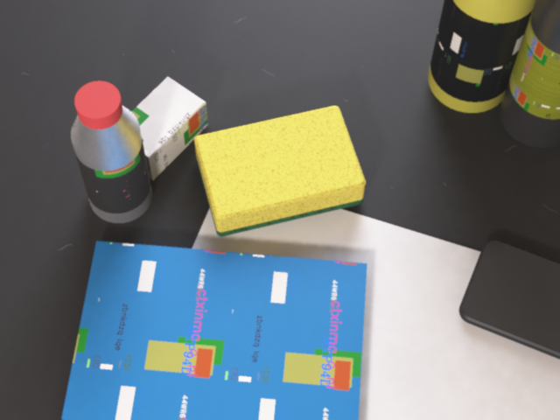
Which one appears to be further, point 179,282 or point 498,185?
point 498,185

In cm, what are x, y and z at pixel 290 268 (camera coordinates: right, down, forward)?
(0.7, 4.2, 76.4)

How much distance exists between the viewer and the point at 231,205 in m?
0.768

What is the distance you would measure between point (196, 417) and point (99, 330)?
0.308 feet

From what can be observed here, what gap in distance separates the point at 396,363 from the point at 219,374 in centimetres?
12.5

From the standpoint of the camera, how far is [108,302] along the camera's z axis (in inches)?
29.50

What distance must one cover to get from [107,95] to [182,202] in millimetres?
133

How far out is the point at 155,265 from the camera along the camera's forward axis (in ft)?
2.505

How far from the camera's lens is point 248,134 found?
2.619 ft

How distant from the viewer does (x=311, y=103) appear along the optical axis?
85.1cm

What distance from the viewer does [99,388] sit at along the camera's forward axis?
718 mm

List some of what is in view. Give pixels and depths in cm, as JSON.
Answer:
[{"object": "box", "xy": [169, 123], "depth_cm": 80.1}]

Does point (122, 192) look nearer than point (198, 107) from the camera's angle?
Yes

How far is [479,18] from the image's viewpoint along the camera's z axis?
2.463ft

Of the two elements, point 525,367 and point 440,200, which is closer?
point 525,367

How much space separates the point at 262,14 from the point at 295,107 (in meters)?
0.098

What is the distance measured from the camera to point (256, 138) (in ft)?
2.613

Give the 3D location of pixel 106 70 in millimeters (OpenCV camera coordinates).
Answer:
(-142, -114, 865)
